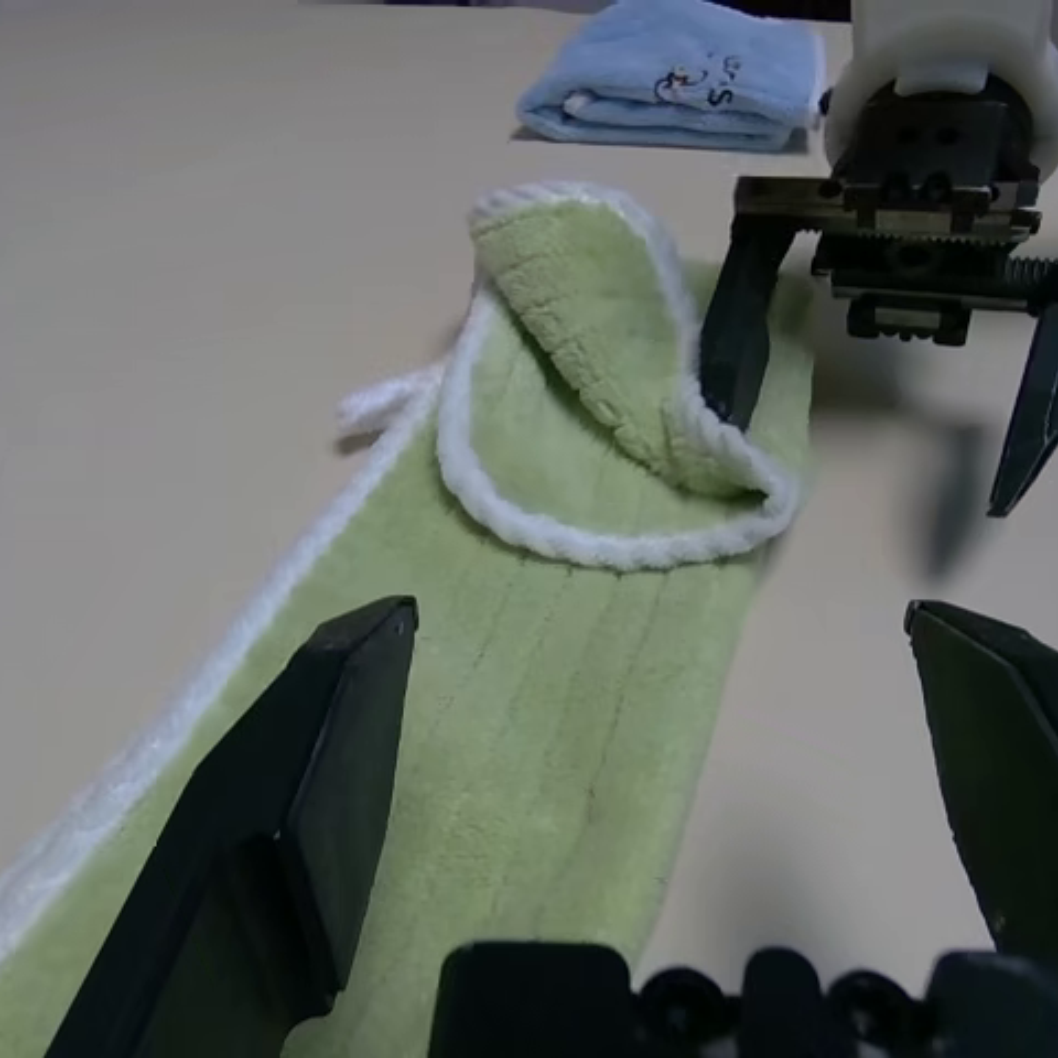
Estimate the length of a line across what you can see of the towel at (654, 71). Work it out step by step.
Real size ≈ 15.4 cm
Edges: (551, 66), (822, 80)
Apparent size = sqrt((822 - 551)^2 + (80 - 66)^2) = 271 px
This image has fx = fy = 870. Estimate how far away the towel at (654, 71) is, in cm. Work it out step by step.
Distance from the camera = focal length * real size / apparent size = 870 * 15.4 / 271 = 49.4 cm
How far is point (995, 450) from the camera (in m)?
0.283
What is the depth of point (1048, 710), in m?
0.089
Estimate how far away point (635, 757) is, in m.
0.192
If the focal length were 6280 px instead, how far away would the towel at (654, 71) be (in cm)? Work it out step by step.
Distance from the camera = focal length * real size / apparent size = 6280 * 15.4 / 271 = 356.9 cm
